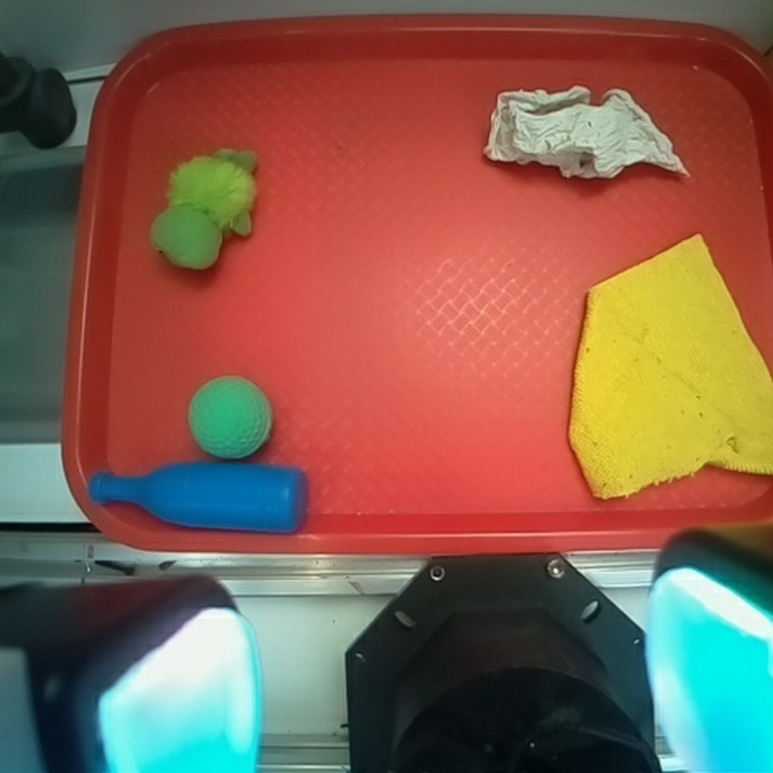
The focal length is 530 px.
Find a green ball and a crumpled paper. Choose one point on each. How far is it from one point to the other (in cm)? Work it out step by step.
Green ball: at (227, 417), depth ≈ 24.9 cm
Crumpled paper: at (578, 131), depth ≈ 27.2 cm
Offset in the image plane ≈ 22.7 cm
Depth offset = 27.2 - 24.9 = 2.3 cm
Distance = √(offset in the image plane² + depth offset²) = √(22.7² + 2.3²) = 22.8 cm
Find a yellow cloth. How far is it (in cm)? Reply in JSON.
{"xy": [675, 388], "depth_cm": 28.0}
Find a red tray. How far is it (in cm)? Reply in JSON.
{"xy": [451, 321], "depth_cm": 28.8}
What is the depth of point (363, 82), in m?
0.30
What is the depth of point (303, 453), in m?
0.28
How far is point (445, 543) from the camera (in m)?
0.27
